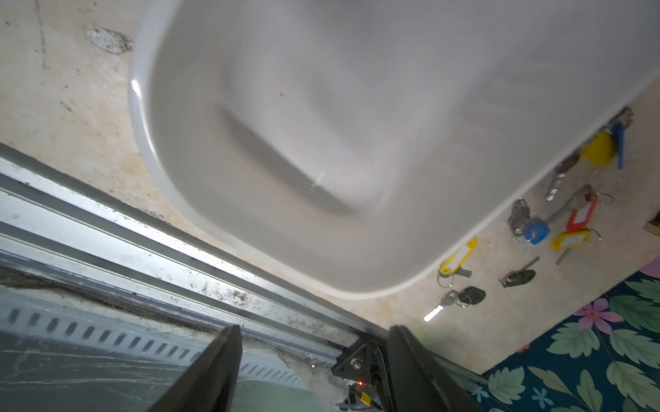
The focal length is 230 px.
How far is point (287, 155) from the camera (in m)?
0.151
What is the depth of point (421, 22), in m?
0.131
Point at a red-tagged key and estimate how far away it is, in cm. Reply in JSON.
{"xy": [581, 216], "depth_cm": 27.3}
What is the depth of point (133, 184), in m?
0.141
